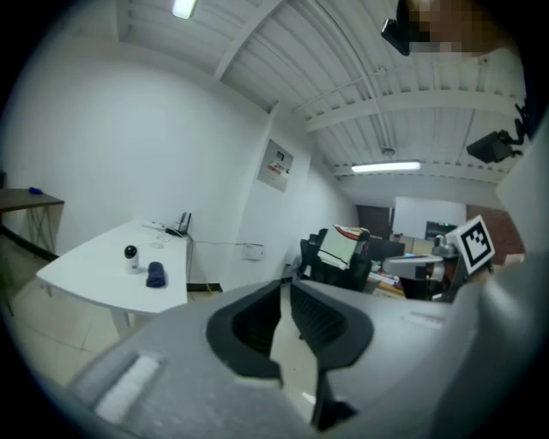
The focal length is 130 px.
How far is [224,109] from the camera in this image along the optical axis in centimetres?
117.5

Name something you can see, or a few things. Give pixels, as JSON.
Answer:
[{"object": "cloth", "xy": [156, 275]}]

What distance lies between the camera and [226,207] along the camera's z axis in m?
1.427

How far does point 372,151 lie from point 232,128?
230.9cm

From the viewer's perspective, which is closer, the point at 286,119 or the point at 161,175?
the point at 161,175

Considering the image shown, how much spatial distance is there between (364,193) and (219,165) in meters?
3.246

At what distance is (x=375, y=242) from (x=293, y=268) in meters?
1.302

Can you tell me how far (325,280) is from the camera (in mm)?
1075

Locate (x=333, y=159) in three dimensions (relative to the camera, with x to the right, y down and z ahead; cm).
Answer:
(120.9, -130.1, 260.2)

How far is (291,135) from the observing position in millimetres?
1628

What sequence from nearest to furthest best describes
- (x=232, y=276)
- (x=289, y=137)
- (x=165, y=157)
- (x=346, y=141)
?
1. (x=165, y=157)
2. (x=232, y=276)
3. (x=289, y=137)
4. (x=346, y=141)

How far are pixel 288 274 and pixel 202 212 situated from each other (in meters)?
1.723

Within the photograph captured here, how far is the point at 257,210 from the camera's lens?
1486 millimetres

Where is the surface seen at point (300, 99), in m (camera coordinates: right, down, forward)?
(0.291, -1.596, 1.343)

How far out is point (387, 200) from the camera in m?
2.796

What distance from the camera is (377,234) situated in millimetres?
4067

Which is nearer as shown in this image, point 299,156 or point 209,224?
point 209,224

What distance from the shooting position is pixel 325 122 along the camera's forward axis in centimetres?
149.1
